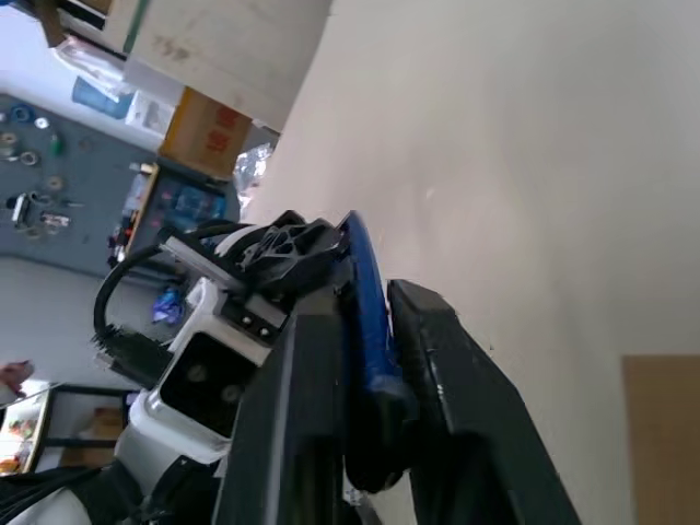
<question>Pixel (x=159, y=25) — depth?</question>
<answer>33.8 inches</answer>
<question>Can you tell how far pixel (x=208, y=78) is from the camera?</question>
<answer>35.8 inches</answer>
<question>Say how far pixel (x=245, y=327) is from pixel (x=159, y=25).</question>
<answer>35.4 inches</answer>
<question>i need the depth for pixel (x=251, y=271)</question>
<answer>7.1 inches</answer>
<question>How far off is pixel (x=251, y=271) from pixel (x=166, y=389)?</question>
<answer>2.3 inches</answer>
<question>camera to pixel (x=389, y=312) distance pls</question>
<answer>3.4 inches</answer>
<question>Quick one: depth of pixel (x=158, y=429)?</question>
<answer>6.9 inches</answer>
